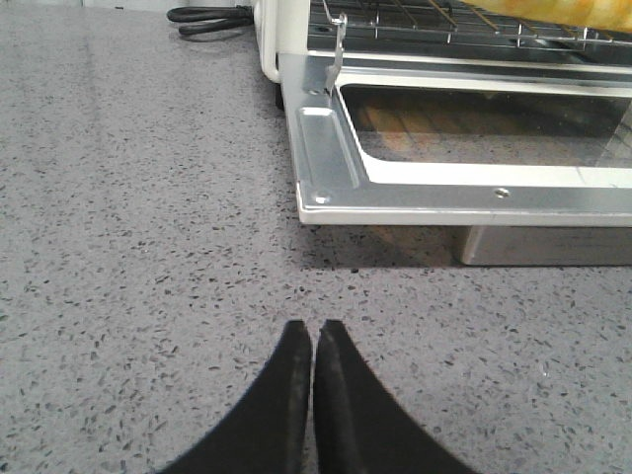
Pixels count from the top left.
Note to self: check how much farther pixel (279,39) is from the camera than pixel (306,192). Give it in centimetres. No need to be exact. Reply in plain English. The gap is 11 cm.
Which one is deeper in the image, pixel (352,409) or pixel (616,281)? Reply in plain English. That would be pixel (616,281).
Distance from camera to pixel (434,258) minus distance to pixel (437,370): what is it? Give it in centimetres. No need to be exact. Reply in plain English. Pixel (434,258) sits 5 cm further back.
what depth is pixel (613,81) at
Give it in centimetres. No need to be exact. Reply in plain English. Approximately 35 cm.
So how far is pixel (437,370) from pixel (306,192)? Give it in centimetres. No need to be exact. Reply in plain English. Around 8 cm.
